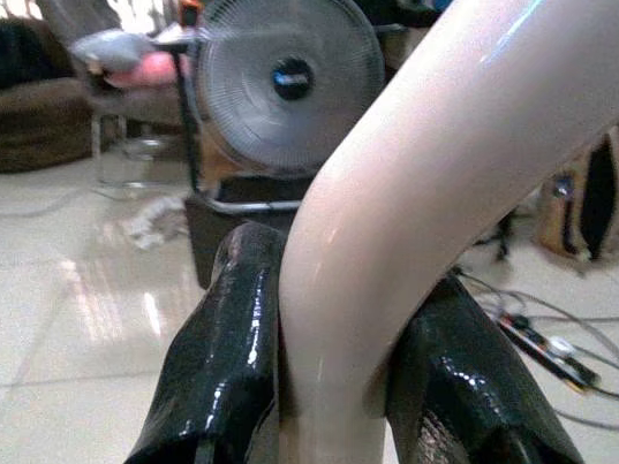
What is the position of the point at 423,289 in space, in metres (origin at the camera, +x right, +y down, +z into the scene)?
(0.015, 0.008, 0.064)

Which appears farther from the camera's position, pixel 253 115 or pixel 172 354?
pixel 253 115

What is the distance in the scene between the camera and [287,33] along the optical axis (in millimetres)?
949

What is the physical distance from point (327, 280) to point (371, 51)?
3.378 ft

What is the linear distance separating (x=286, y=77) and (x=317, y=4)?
164mm

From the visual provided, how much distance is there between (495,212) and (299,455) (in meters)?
0.050

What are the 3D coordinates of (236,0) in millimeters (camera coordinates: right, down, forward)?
(-146, -468, 918)

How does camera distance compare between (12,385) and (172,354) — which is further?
(12,385)

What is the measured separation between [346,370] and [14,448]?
3.554ft

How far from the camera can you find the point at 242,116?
985 mm

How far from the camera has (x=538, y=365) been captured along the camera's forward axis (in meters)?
1.035

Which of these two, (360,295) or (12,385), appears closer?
(360,295)

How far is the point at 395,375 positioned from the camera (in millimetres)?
72

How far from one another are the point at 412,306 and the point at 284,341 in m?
0.020

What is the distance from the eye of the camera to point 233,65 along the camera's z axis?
95.2 centimetres

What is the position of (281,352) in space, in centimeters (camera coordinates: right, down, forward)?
(-0.4, 1.8, 7.1)

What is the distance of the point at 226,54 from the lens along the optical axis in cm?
94.5

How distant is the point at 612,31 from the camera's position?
75 millimetres

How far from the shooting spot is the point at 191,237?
120.8cm

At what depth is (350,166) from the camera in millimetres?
63

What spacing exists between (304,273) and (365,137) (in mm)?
20
